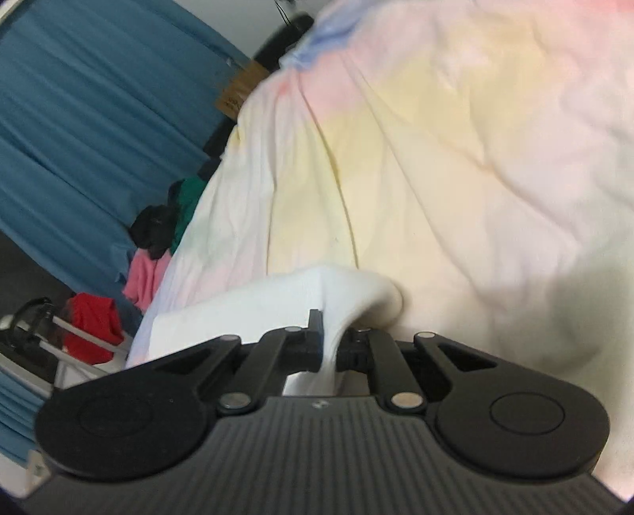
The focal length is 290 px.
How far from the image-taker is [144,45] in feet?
4.14

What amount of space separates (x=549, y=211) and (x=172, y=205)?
136.0 cm

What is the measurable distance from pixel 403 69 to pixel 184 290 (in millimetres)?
411

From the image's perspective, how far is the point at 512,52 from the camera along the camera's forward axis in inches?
6.80

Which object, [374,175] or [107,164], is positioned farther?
[107,164]

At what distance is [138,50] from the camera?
4.099 feet

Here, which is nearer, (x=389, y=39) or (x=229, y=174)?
(x=389, y=39)

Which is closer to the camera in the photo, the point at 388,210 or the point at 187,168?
the point at 388,210

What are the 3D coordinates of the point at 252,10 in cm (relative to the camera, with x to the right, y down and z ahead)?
(-39.6, -134.4, 120.5)

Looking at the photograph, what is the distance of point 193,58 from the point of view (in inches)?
57.77

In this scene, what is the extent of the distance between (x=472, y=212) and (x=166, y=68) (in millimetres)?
1966

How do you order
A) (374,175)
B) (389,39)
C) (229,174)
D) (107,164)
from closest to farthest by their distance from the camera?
(374,175)
(389,39)
(229,174)
(107,164)

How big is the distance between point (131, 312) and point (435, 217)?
5.096 feet

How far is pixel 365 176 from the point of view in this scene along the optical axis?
240mm

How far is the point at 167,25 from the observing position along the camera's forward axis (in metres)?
1.30

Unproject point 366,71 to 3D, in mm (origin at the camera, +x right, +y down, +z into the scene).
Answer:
(55, -230, 325)

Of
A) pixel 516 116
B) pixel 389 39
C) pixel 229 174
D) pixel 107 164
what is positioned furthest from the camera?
pixel 107 164

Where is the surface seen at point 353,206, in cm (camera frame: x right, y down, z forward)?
(2.4, -3.6, 23.6)

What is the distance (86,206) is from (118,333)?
73.2 centimetres

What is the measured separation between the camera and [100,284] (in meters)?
1.30

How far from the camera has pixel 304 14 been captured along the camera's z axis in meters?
1.10

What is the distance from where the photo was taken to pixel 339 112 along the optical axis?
316 mm

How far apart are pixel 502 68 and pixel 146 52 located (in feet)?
6.55
